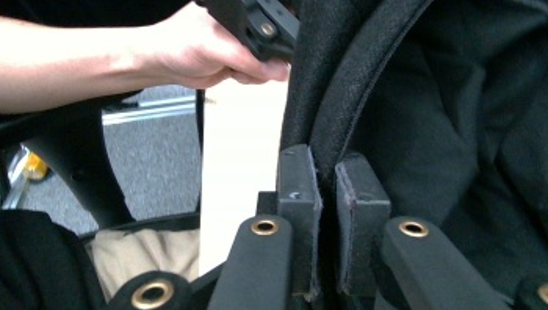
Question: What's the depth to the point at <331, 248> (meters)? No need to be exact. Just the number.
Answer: 0.09

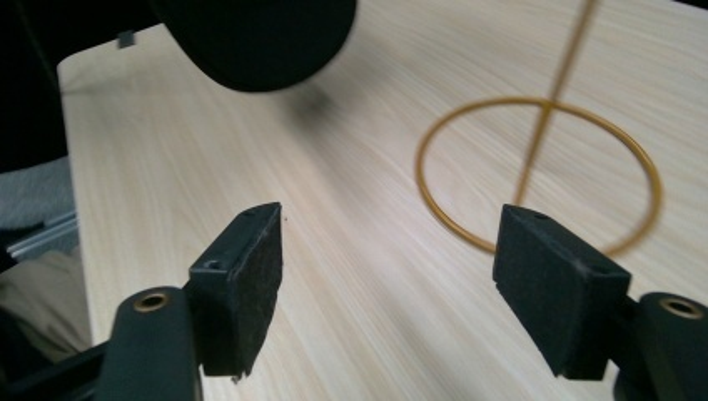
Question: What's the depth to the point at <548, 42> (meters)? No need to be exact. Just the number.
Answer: 0.36

